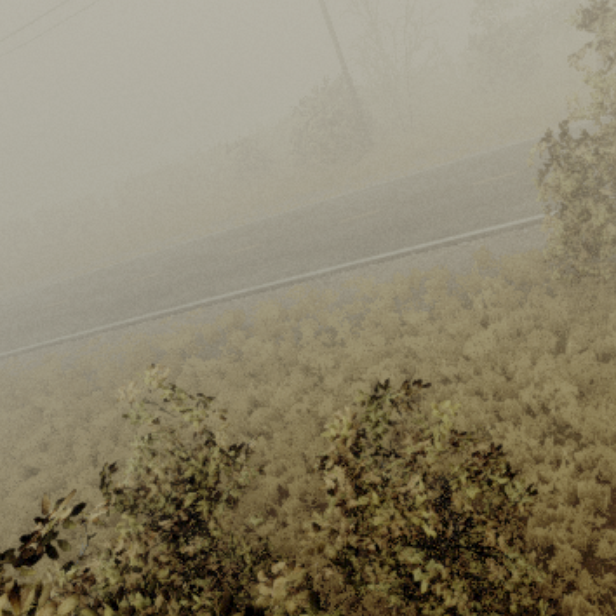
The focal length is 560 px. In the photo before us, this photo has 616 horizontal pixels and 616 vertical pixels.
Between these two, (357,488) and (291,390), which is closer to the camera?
(357,488)

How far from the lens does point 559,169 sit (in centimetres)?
971

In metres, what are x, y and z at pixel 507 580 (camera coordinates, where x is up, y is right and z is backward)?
(-2.44, 1.78, -4.59)

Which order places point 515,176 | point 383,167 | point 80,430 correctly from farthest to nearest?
point 383,167, point 515,176, point 80,430

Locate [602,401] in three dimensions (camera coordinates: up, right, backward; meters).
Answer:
(-1.50, 4.75, -8.27)

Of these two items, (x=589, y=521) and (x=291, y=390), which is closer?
(x=589, y=521)

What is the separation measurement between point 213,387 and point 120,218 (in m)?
28.4

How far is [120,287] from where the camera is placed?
82.4 ft

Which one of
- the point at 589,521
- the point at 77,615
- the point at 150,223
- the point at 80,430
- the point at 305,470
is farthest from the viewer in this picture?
the point at 150,223

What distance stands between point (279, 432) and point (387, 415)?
24.2ft

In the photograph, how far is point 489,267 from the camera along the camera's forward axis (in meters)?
14.1

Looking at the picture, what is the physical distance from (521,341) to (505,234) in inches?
209

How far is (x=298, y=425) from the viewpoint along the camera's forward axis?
1137cm

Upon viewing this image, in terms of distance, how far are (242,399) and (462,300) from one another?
19.0ft

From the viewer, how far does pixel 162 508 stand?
19.8ft

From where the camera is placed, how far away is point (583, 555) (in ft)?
22.2

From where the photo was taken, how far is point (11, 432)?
663 inches

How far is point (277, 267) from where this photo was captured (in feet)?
64.9

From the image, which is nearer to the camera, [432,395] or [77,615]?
[77,615]

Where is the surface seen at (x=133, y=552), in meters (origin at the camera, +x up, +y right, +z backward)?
(-2.33, -1.62, -5.38)

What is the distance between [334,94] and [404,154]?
304 inches

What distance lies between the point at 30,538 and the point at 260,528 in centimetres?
707
